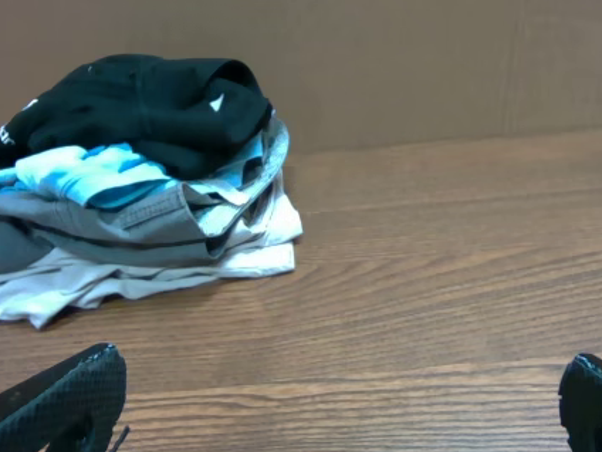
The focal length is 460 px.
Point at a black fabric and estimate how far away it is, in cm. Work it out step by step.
Position in the image: (132, 98)
Endpoints: (24, 109), (265, 122)
Size in the image = sqrt((265 - 24)**2 + (122 - 109)**2) = 241 px
Actual size ~ 20.1 cm
Depth = focal length * actual size / size in the image = 460 * 20.1 / 241 = 38.4 cm
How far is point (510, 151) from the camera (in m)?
0.579
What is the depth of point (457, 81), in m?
0.578
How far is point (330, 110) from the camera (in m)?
0.589
